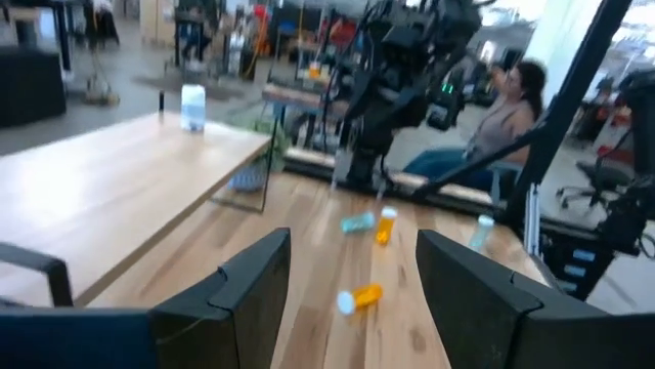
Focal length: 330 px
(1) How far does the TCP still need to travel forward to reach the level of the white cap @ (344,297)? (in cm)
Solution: 25.5
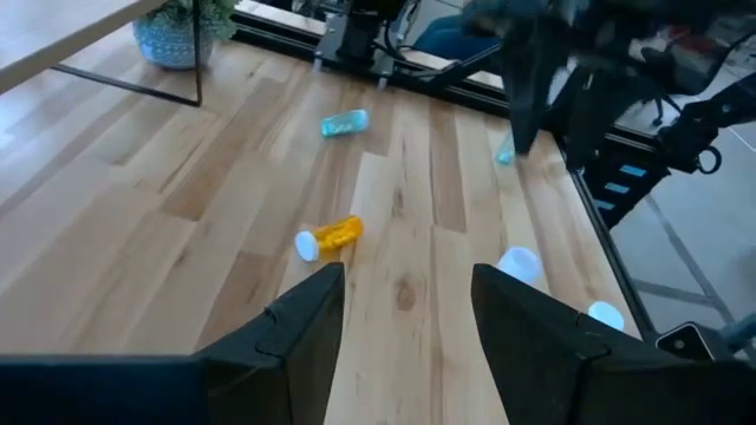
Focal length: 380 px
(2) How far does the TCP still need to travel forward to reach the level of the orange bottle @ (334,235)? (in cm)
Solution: 23.2
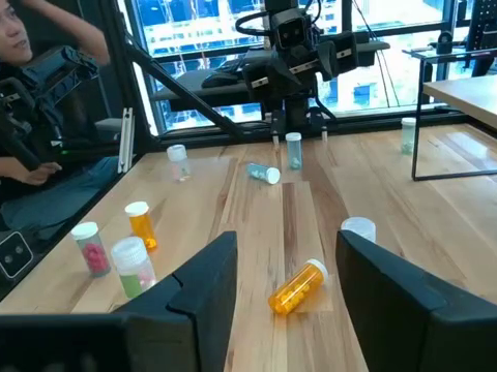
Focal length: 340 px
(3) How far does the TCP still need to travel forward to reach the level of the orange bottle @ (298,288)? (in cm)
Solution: 16.7
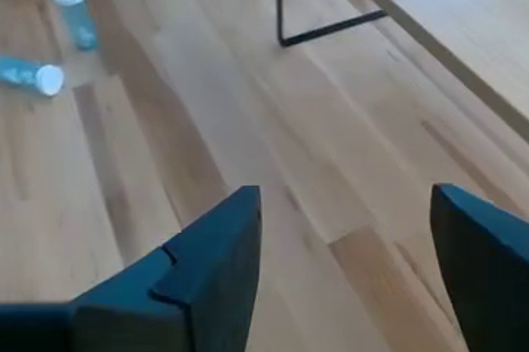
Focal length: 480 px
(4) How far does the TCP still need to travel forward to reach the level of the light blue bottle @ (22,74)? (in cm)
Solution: 32.6
